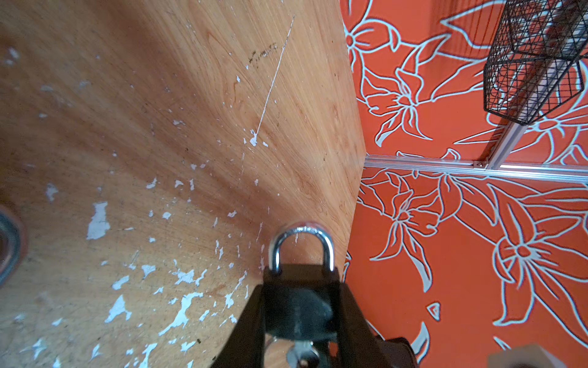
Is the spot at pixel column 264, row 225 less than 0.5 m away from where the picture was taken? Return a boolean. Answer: true
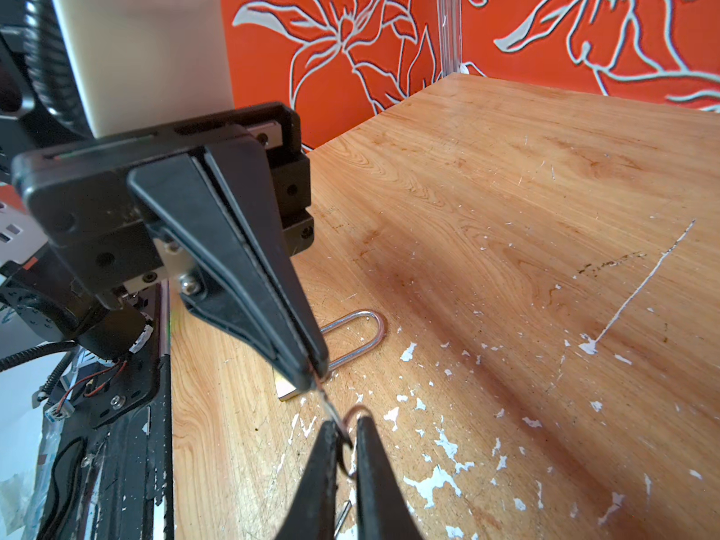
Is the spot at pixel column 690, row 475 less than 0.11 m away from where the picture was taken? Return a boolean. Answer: false
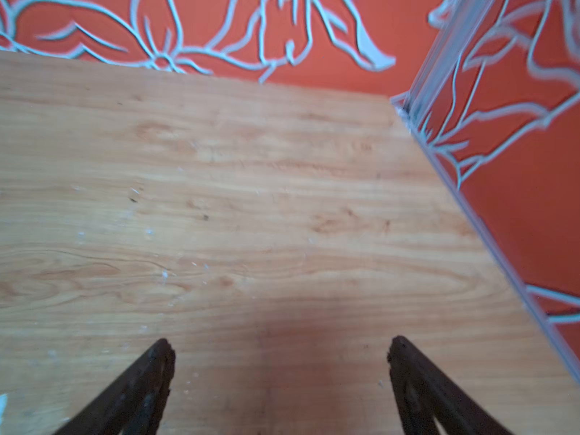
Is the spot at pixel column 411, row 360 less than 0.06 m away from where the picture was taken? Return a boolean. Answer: false
